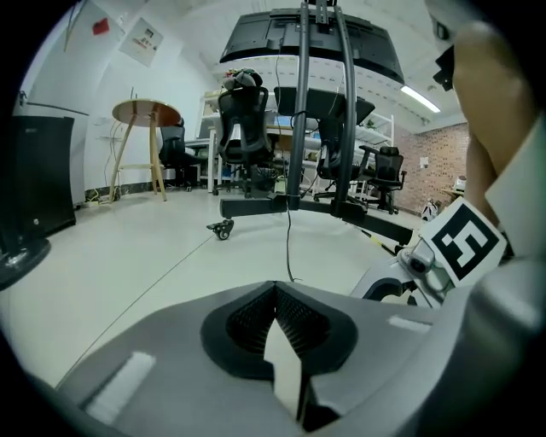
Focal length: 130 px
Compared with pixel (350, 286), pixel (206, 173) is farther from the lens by 2231 millimetres.
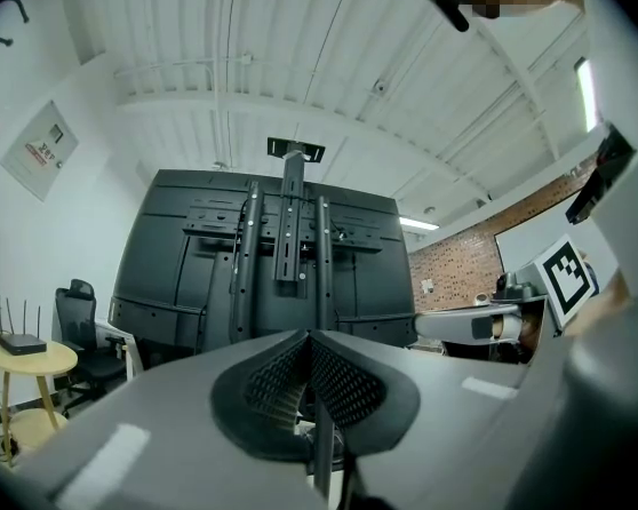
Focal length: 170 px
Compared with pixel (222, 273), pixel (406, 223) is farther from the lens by 2349 millimetres.
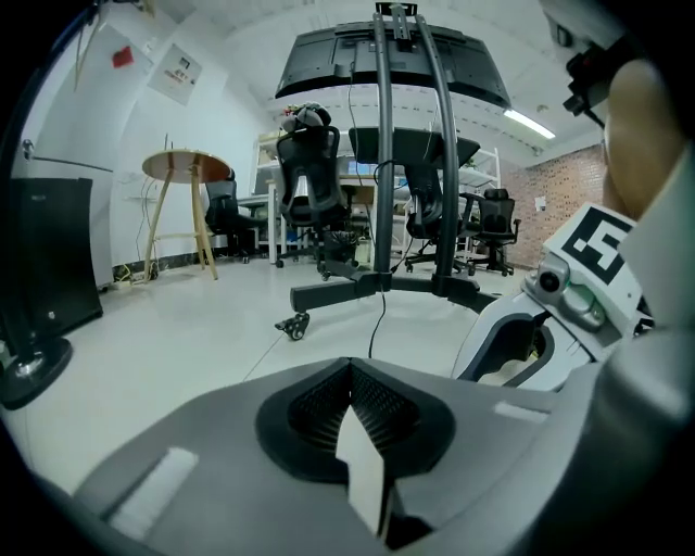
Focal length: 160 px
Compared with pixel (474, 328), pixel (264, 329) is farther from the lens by 259 millimetres.
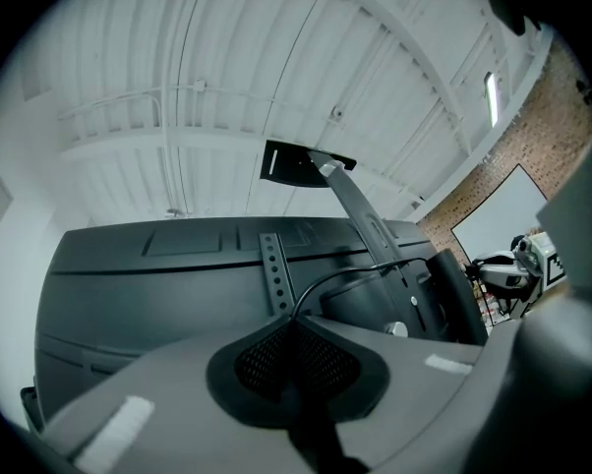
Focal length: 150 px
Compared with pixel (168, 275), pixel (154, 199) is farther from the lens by 1094 millimetres.
